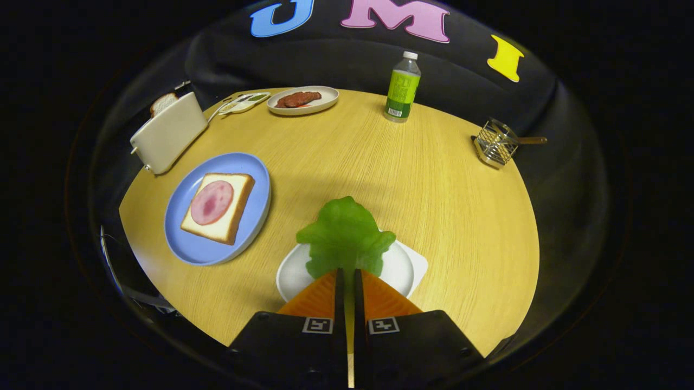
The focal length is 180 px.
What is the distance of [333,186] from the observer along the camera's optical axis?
0.818 ft

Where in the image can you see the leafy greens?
[345, 236]

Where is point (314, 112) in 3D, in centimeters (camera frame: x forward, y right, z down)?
(38.1, -9.2, -25.5)

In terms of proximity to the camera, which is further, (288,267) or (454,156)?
(454,156)

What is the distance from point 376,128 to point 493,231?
0.31 meters

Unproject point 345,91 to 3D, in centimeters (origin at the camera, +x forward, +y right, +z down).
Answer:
(48.2, -2.3, -42.2)

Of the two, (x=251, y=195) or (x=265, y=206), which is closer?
(x=265, y=206)

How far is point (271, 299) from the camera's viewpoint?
155 mm

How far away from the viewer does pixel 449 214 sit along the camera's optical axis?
227 millimetres

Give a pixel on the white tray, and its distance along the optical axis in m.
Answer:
(404,269), 0.175 m

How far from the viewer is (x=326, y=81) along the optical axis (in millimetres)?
517

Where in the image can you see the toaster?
[169, 138]

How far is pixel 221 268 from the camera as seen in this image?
0.17 meters

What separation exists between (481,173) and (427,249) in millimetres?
231

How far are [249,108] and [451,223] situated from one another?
609 mm

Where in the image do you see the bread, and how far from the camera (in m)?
(219, 207), 0.187 m

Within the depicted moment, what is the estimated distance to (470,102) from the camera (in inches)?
17.27

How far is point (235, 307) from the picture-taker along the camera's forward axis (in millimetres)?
140

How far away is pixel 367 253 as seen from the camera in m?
0.16

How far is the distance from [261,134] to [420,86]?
54.2 cm

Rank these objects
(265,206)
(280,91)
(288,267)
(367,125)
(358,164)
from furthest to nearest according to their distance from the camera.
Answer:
(280,91) > (367,125) > (358,164) > (265,206) > (288,267)
